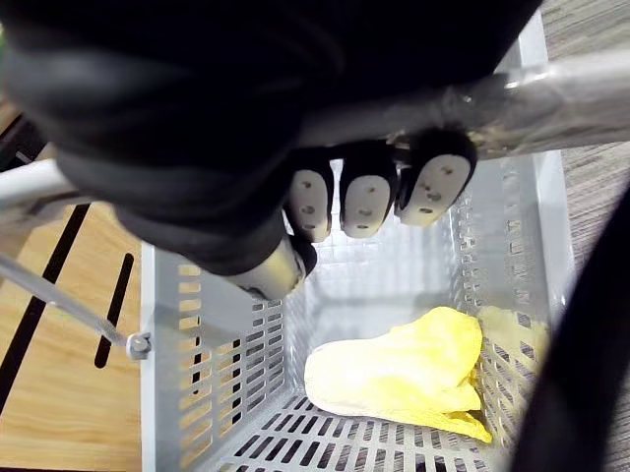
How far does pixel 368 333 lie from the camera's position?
1.083ft

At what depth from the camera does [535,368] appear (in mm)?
166

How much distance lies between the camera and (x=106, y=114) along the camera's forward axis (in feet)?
0.142

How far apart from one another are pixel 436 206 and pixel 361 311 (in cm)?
26.2

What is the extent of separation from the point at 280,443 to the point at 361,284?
0.178m

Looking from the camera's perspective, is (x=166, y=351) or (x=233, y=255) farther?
(x=166, y=351)

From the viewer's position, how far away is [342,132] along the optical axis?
0.072 meters

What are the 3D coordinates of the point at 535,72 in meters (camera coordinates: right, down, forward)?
(0.049, -0.038, 0.064)

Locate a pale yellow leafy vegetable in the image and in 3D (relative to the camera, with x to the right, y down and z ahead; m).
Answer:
(404, 374), at (0.086, 0.113, 0.266)

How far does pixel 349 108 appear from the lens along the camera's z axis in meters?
0.067

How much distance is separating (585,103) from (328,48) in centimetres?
5.8

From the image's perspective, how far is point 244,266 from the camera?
0.267 feet

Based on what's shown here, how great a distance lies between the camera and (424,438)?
9.04 inches

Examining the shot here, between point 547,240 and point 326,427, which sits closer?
point 547,240

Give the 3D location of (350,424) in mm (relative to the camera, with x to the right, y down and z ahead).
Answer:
(38, 156, 262)

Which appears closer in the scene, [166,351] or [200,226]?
[200,226]

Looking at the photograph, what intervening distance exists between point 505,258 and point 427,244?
0.147 m

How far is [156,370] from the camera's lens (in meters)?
0.206
